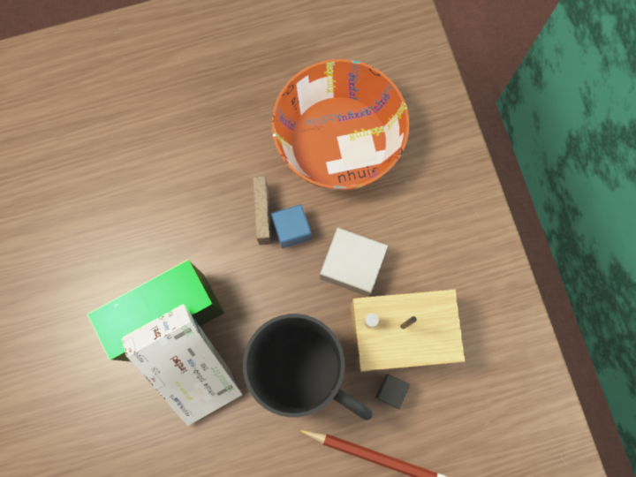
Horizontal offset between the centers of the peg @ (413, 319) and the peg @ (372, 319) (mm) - 29 mm
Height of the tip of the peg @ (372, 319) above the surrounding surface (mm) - 23 mm
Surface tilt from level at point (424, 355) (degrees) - 0°
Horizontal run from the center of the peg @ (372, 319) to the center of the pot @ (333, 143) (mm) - 186 mm
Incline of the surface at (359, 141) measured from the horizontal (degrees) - 0°
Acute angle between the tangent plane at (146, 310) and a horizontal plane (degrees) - 0°
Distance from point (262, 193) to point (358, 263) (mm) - 112 mm
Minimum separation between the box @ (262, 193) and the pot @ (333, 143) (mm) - 24 mm
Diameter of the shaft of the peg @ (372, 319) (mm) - 11 mm
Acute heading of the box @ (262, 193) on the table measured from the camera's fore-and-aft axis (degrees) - 3°
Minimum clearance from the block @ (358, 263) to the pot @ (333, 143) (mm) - 35 mm
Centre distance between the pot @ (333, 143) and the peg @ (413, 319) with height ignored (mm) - 196 mm
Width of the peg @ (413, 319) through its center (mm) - 5 mm
